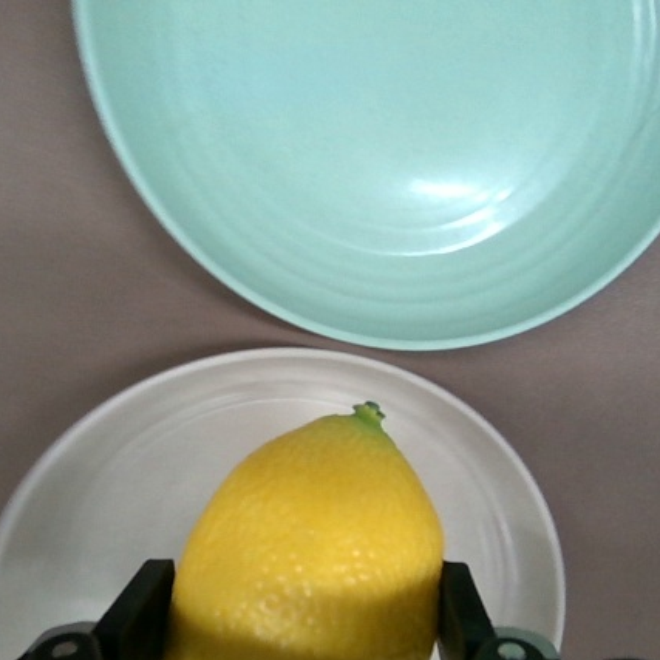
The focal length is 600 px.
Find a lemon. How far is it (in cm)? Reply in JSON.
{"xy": [305, 603], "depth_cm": 12.6}
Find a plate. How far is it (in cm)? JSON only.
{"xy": [422, 173], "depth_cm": 20.0}
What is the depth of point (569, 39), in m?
0.20
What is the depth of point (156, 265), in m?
0.20
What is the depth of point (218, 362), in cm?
17.9
